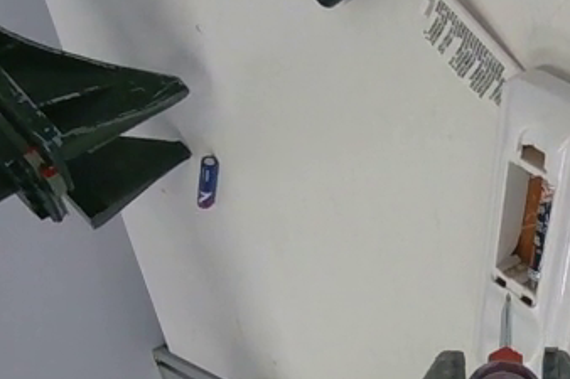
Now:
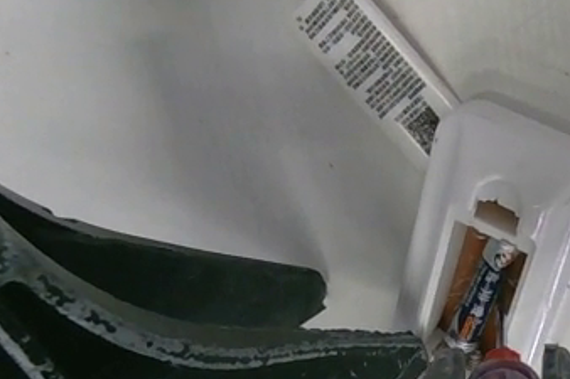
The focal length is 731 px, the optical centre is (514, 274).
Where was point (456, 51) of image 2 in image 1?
[521, 37]
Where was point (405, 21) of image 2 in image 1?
[486, 22]
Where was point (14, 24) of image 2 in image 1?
[282, 55]
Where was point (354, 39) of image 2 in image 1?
[459, 40]
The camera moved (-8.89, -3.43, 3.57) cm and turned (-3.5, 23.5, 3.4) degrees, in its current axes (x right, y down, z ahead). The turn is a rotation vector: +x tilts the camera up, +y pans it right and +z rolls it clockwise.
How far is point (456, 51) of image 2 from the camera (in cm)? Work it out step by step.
Same point in image 1: (521, 37)
Lens distortion: small
With the camera's turn undone = (521, 37) rotated by (3.5, -23.5, -3.4) degrees = (183, -29)
Parallax in x = 183 - 456 = -273 px
Pixels from centre = 183 - 514 = -331 px
Depth = (focal length * move right - pixels from centre * move ahead) / parallax = (731 * (-8.89) - (-331) * 3.57) / (-273) = (-6498.59 - (-1181.67)) / (-273) = -5316.92 / (-273) = 19.5 cm
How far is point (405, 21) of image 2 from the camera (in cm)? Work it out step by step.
Same point in image 1: (486, 22)
Lens distortion: small
With the camera's turn undone = (486, 22) rotated by (3.5, -23.5, -3.4) degrees = (138, -50)
Parallax in x = 138 - 405 = -267 px
Pixels from centre = 138 - 514 = -376 px
Depth = (focal length * move right - pixels from centre * move ahead) / parallax = (731 * (-8.89) - (-376) * 3.57) / (-267) = (-6498.59 - (-1342.32)) / (-267) = -5156.27 / (-267) = 19.3 cm
